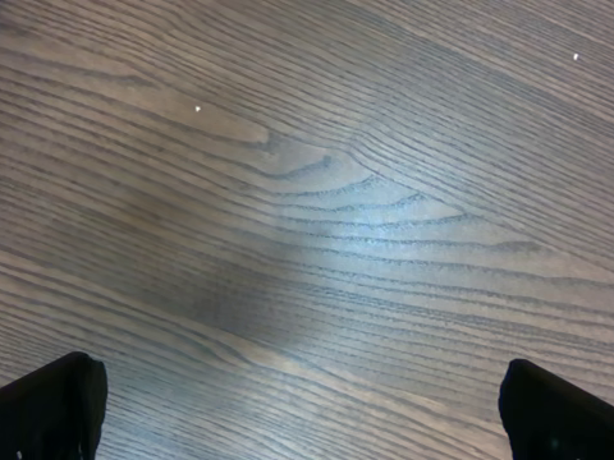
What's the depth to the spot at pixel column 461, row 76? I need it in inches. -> Approx. 10.2 in.
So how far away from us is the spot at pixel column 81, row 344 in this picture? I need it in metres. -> Approx. 0.241 m.
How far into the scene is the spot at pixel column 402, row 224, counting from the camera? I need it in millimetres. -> Approx. 259 mm.
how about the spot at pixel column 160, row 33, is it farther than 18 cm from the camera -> Yes.
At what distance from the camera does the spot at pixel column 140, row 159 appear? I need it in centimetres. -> Approx. 24.0 cm.
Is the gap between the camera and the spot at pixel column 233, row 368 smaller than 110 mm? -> No.
